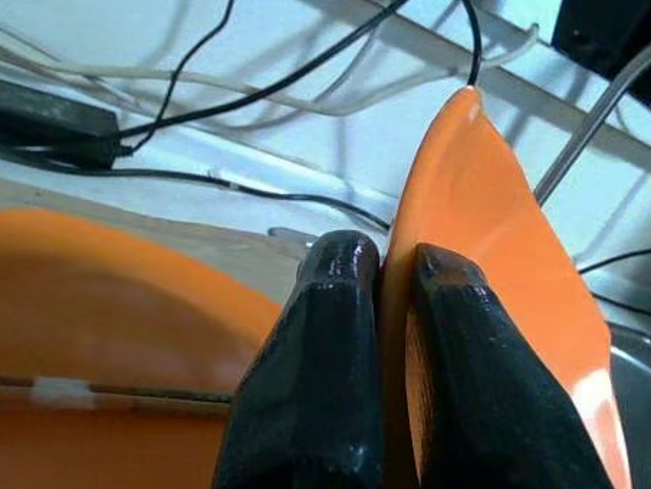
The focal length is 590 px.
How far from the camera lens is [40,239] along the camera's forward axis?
320mm

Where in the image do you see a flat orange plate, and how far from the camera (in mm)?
(40,296), 293 mm

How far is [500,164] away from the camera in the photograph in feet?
0.509

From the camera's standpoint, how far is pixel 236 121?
522 millimetres

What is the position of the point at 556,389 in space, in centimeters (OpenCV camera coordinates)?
(2.6, 1.6, 6.5)

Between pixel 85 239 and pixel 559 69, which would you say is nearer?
pixel 85 239

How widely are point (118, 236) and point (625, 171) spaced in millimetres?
580

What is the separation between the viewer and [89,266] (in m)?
0.326

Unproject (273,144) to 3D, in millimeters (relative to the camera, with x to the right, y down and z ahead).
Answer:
(-49, -93, 545)

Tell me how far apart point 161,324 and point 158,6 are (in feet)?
0.873

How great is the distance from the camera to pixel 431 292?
0.078 metres

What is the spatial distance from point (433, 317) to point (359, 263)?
1.5 centimetres

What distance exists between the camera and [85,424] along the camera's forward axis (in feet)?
0.811

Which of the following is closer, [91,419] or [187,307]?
[91,419]

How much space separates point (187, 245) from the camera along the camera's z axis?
0.409 meters

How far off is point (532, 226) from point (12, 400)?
206 mm

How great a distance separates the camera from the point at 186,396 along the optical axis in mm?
279

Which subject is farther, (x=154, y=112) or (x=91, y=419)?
(x=154, y=112)
